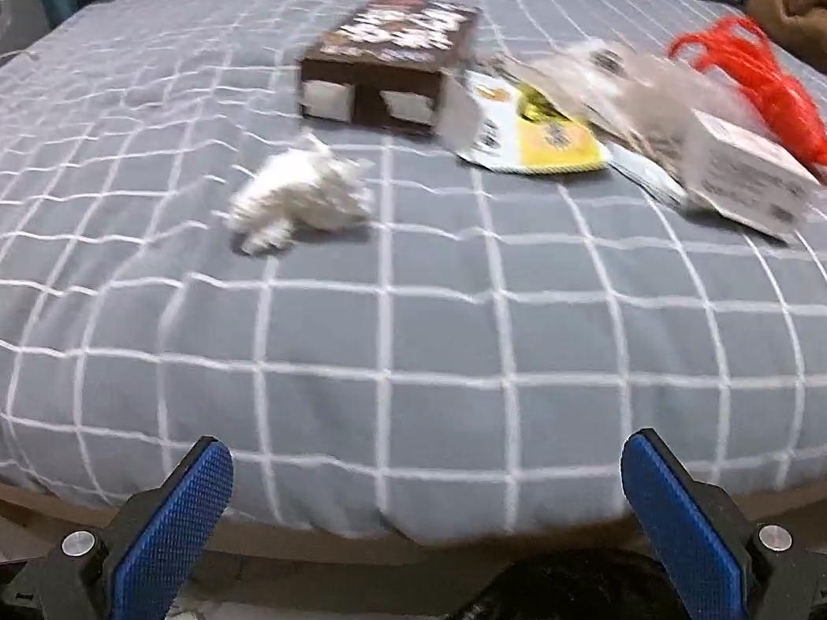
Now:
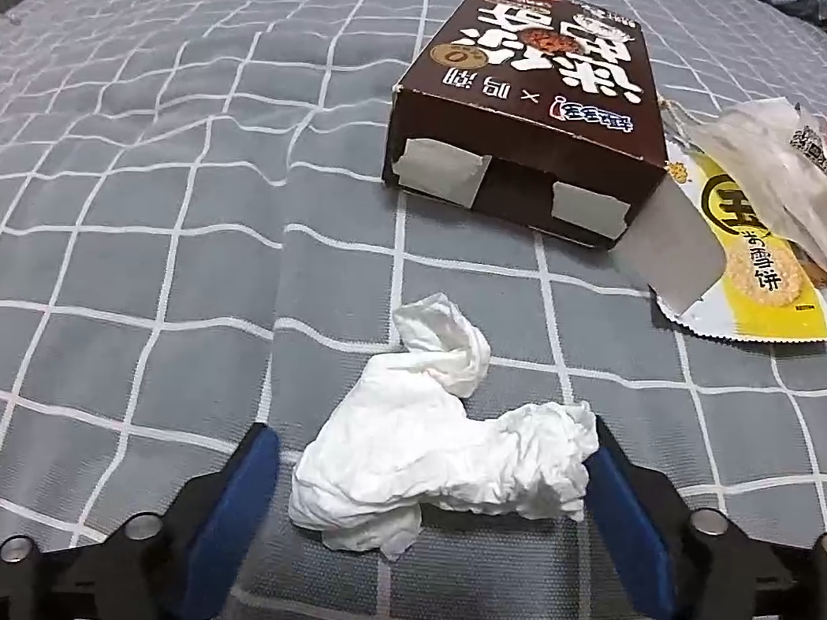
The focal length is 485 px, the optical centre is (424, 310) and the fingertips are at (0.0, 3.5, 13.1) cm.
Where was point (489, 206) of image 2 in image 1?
[358, 118]
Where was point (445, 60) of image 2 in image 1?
[325, 41]
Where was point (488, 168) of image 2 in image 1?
[353, 95]
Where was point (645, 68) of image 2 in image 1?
[468, 34]
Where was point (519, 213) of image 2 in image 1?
[374, 118]
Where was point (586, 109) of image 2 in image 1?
[404, 54]
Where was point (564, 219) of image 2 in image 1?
[397, 116]
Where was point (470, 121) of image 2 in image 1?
[335, 68]
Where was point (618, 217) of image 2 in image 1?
[423, 106]
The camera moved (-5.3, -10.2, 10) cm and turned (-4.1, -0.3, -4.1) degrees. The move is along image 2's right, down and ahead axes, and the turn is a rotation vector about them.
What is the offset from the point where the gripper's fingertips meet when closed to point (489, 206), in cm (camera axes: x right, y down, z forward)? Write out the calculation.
Match in image 1: (358, 118)
Lens distortion: too large to triangulate
Depth ~ 16.8 cm
Right of the camera = (x - centre x) * depth / focal length = (489 - 424) * 16.8 / 485 = 2.3 cm
Down from the camera = (y - centre y) * depth / focal length = (206 - 310) * 16.8 / 485 = -3.6 cm
From the fingertips = (right, down, depth) - fingertips = (2.3, -3.6, 16.8) - (0.0, 3.5, 13.1) = (2.3, -7.1, 3.7) cm
If I closed now, would that point be between the fingertips? no
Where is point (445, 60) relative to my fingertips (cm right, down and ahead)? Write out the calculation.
Match in image 1: (325, 41)
Lens distortion: too large to triangulate
Depth ~ 15.2 cm
Right of the camera ~ 0.7 cm
Down from the camera ~ -8.7 cm
From the fingertips = (right, down, depth) - fingertips = (0.7, -8.7, 15.2) - (0.0, 3.5, 13.1) = (0.7, -12.2, 2.1) cm
If I closed now, would that point be between the fingertips? no
